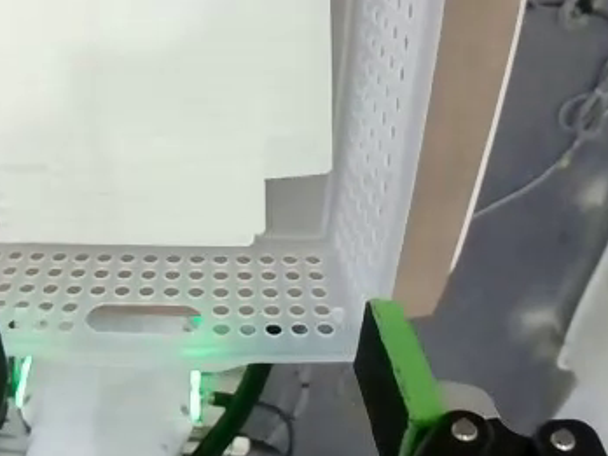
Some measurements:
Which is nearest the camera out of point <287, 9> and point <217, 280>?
Point <287, 9>
